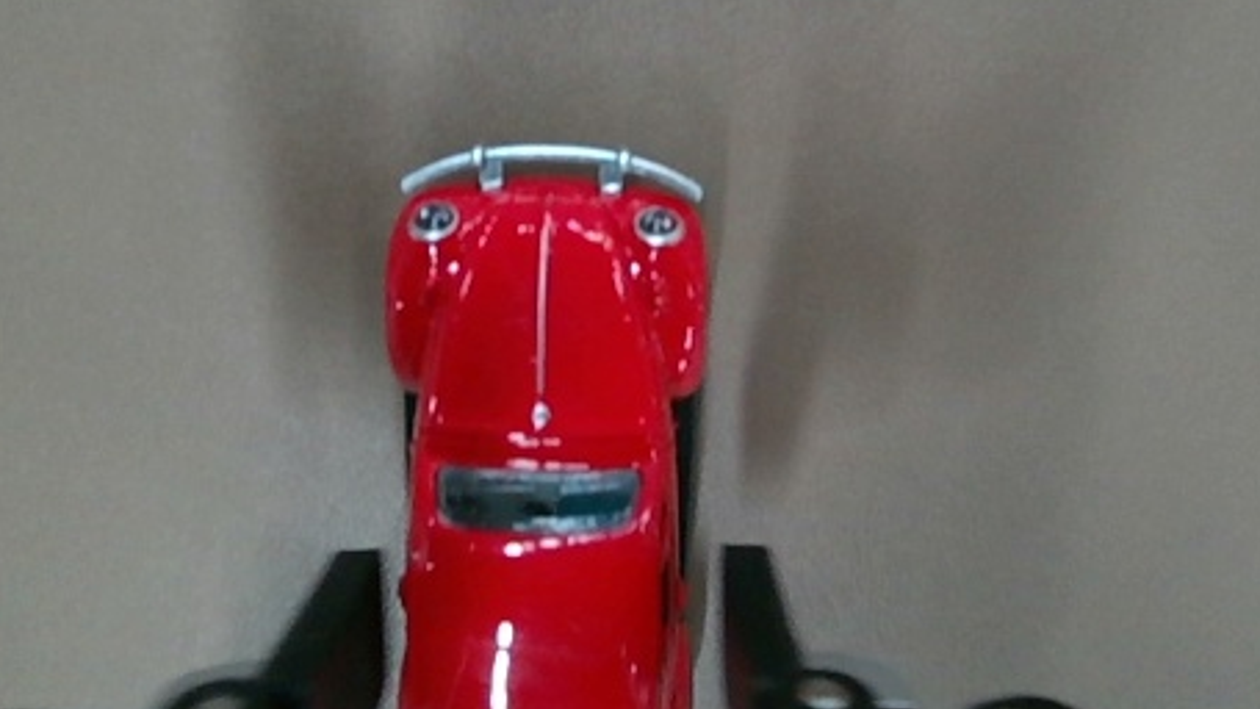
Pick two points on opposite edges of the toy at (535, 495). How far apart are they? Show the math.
True size ≈ 3.7 cm
Endpoints: (411, 495), (688, 495)
Size in the image = 688 - 411 = 277 px
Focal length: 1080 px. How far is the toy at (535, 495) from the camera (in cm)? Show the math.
Distance from the camera = focal length * true size / size in the image = 1080 * 3.7 / 277 = 14.4 cm
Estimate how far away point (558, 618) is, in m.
0.14
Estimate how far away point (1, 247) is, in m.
0.17
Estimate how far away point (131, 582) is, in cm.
17.7
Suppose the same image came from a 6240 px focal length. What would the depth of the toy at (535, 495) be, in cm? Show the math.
Distance from the camera = focal length * true size / size in the image = 6240 * 3.7 / 277 = 83.4 cm
